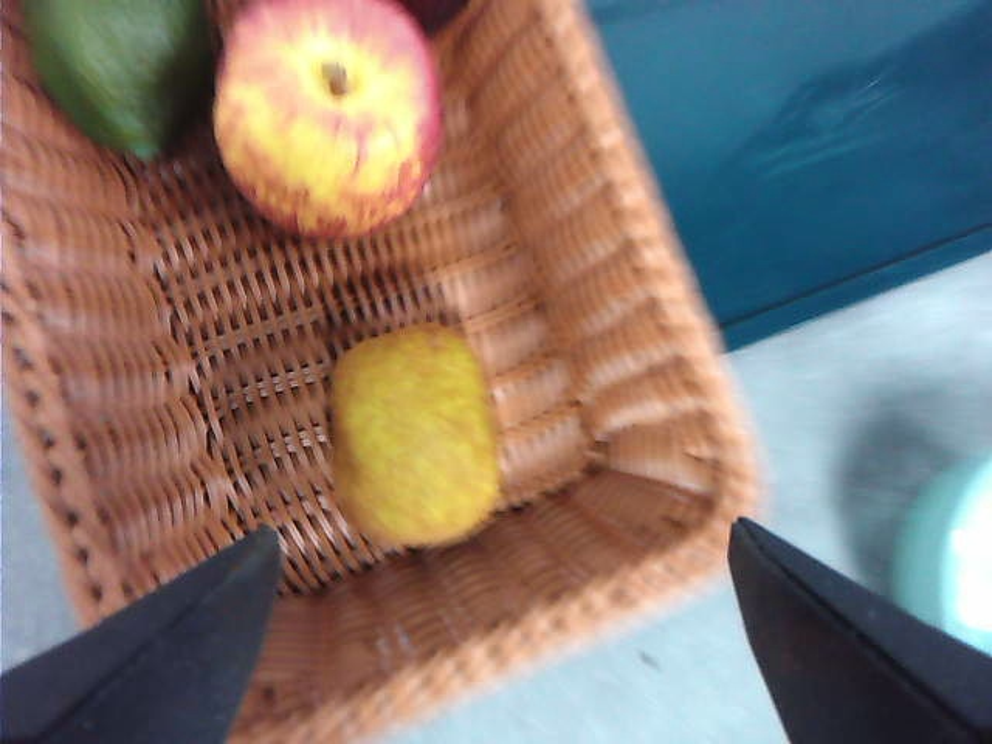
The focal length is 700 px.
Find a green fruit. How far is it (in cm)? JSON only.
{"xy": [109, 64], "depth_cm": 21.3}
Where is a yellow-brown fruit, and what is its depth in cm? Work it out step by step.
Location: (414, 439)
Edge pixels: (407, 328), (422, 546)
Apparent size = √((422 − 407)² + (546 − 328)²) = 219 px
True size ≈ 6.7 cm
Distance from the camera = focal length × true size / apparent size = 700 × 6.7 / 219 = 21.4 cm
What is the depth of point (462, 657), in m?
0.20
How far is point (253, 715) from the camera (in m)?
0.19
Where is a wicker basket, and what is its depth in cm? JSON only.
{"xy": [620, 389], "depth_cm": 25.1}
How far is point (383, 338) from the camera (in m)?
0.22
